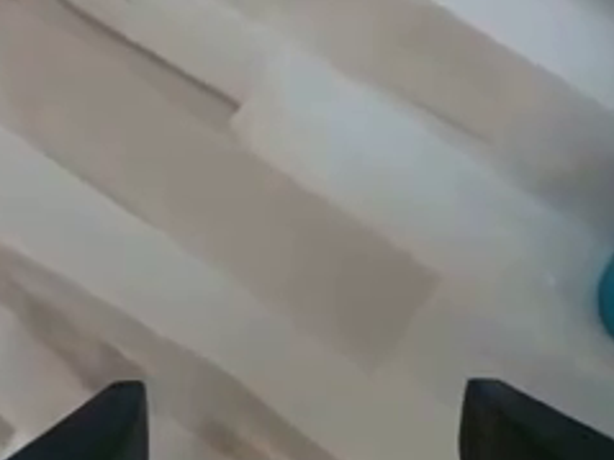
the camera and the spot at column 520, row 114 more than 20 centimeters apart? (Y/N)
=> Y
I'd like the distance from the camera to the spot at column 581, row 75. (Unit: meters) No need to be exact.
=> 0.32 meters
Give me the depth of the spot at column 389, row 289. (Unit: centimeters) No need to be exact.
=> 31 centimeters
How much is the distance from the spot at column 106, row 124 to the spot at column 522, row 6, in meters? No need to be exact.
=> 0.16 meters
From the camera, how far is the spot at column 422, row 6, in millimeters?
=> 329 millimeters
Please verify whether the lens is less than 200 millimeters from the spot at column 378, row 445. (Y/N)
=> N
